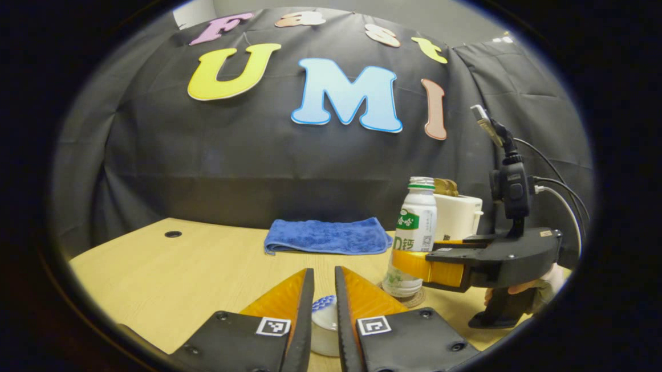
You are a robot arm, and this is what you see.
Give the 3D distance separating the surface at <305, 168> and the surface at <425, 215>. 43.0 cm.
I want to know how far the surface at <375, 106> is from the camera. 58.2 cm.
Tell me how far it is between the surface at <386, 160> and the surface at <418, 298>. 50.0 cm.
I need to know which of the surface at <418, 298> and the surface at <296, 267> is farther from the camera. The surface at <296, 267>.
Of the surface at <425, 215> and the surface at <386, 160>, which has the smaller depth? The surface at <425, 215>.
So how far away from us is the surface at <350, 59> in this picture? 55.9 cm.
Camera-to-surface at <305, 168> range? 56.7 cm.
